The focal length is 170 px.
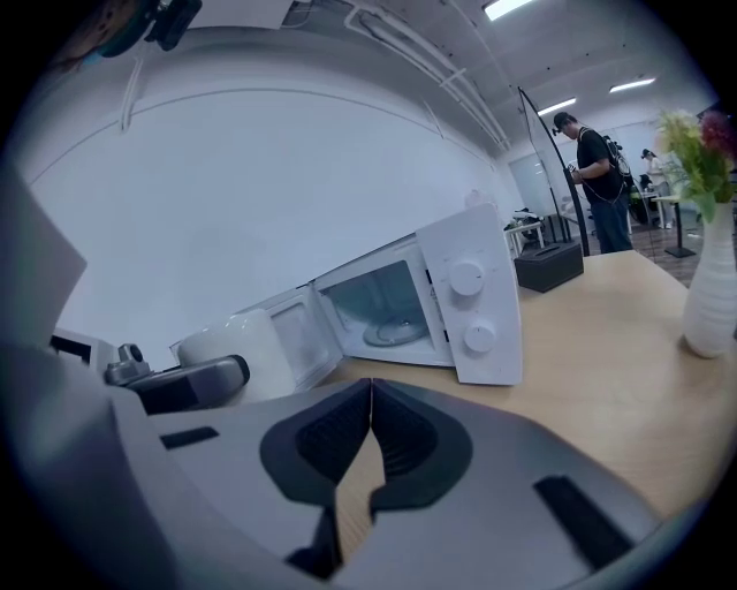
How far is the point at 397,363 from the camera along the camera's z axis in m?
0.39

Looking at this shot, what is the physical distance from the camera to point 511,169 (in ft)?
10.42

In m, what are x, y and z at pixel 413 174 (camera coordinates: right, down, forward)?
(0.318, -0.896, 1.127)

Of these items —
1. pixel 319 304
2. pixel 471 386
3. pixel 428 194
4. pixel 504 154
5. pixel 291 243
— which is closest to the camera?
pixel 471 386

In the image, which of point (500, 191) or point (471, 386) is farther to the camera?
point (500, 191)

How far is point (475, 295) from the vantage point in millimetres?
191

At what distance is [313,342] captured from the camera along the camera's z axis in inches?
17.46

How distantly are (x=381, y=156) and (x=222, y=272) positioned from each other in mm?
1108

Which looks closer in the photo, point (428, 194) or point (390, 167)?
point (390, 167)

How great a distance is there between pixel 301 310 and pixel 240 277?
297 mm

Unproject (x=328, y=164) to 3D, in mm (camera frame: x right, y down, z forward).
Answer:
(-212, -652, 737)

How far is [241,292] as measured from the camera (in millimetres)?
512

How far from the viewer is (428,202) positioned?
3.905 feet

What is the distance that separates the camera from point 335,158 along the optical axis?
0.76 m

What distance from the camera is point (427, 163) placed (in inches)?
50.21

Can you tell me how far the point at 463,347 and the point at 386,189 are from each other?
1.00 m

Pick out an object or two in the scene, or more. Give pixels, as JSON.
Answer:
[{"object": "cup", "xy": [236, 345]}]

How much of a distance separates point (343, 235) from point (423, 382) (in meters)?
0.67
